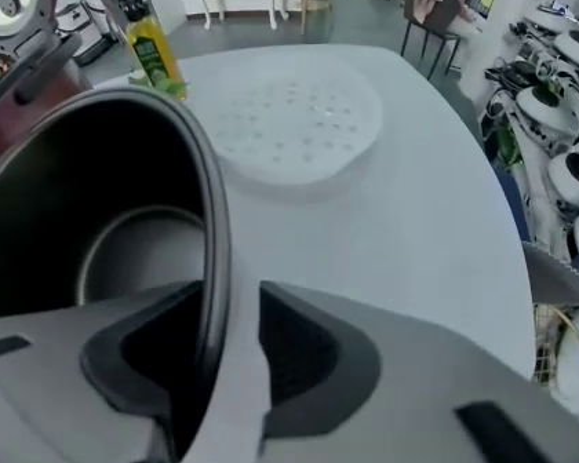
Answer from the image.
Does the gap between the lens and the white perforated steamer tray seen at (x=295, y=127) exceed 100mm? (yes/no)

yes

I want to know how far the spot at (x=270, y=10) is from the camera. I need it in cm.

146.9cm

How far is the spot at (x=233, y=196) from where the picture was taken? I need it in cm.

21.7cm

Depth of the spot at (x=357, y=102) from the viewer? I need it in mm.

249mm

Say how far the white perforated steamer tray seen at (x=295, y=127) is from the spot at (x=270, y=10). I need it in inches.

98.9in

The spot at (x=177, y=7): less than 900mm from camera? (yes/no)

no

